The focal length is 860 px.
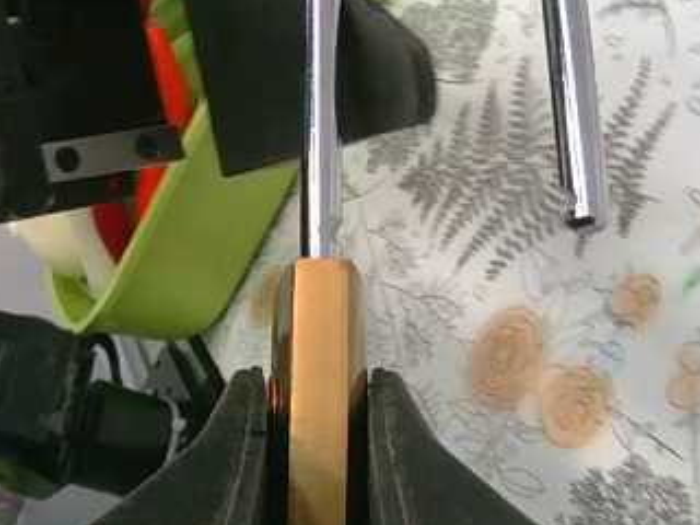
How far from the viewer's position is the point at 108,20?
8.12 inches

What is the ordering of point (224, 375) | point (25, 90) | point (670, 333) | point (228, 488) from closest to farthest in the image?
1. point (228, 488)
2. point (25, 90)
3. point (670, 333)
4. point (224, 375)

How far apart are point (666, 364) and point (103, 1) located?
0.185 metres

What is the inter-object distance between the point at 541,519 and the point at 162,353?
376 millimetres

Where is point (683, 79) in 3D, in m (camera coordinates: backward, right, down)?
(-0.294, 0.113, -0.062)

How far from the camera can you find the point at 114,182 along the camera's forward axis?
0.206 metres

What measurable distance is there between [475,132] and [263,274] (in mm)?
182

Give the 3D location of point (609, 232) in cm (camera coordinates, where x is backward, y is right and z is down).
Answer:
(-29.5, 8.8, -1.0)

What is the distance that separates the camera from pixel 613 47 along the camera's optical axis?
13.03 inches

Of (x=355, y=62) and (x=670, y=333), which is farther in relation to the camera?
(x=670, y=333)

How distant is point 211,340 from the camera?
1.793ft

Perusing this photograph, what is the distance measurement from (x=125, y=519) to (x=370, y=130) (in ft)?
0.299

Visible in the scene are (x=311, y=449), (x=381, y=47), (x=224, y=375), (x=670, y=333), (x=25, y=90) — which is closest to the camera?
(x=311, y=449)

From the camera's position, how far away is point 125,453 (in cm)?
47.5

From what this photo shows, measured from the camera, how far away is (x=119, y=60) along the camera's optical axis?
0.686 feet

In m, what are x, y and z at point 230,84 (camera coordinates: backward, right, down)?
(-0.188, -0.026, -0.039)

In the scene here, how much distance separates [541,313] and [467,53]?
16.6 centimetres

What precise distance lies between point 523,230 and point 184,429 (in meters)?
0.254

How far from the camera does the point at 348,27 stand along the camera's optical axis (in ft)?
0.501

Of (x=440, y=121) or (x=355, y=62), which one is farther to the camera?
(x=440, y=121)

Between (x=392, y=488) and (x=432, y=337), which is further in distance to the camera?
(x=432, y=337)

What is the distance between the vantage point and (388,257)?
1.340 ft

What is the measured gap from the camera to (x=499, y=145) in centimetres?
36.9
